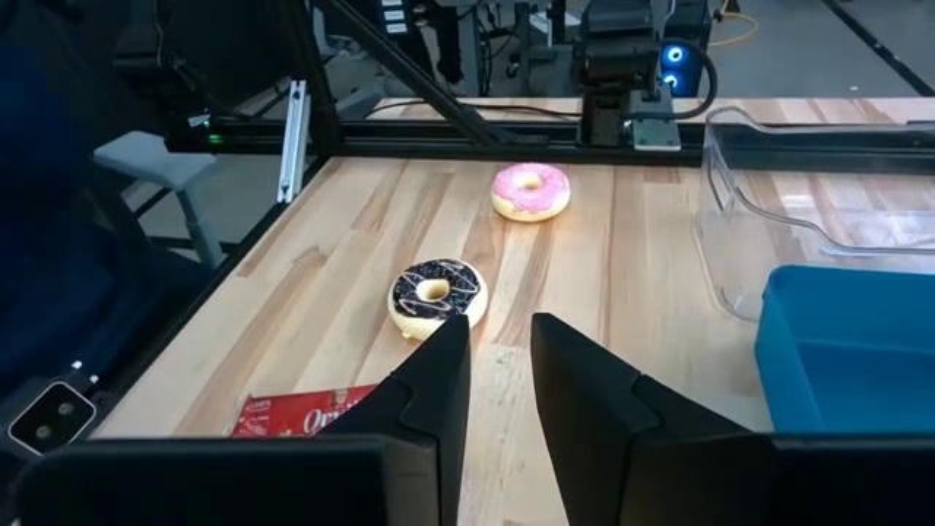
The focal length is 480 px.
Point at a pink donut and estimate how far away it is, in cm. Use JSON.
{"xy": [531, 183], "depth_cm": 50.6}
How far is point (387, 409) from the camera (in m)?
0.06
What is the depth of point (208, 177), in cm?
66.8
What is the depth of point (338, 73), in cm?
65.1
